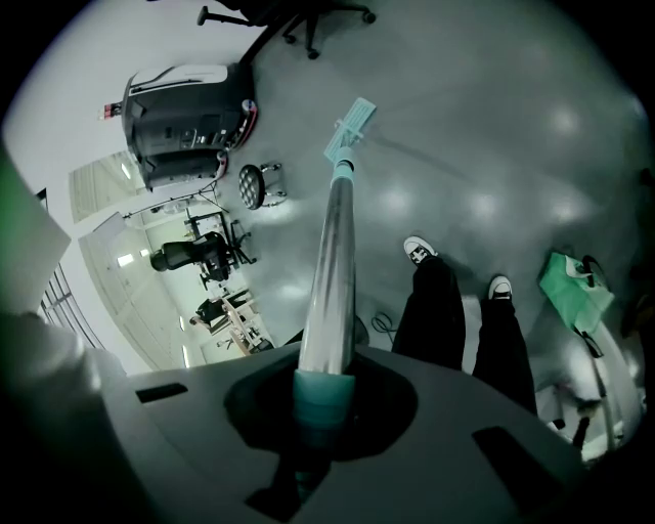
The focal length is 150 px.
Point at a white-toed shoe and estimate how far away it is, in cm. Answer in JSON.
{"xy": [418, 250], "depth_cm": 63.0}
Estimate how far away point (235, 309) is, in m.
2.958
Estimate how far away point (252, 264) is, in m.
2.159
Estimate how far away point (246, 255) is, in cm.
217.5
